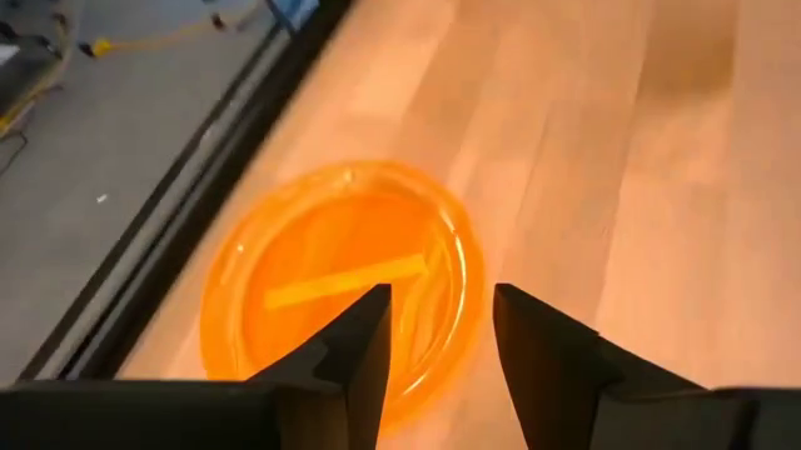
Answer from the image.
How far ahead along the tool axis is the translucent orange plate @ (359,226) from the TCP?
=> 13.2 cm.
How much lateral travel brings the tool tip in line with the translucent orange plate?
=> Left 3.7 cm.
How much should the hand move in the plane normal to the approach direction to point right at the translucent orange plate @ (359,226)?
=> Left 3.7 cm; down 2.6 cm.
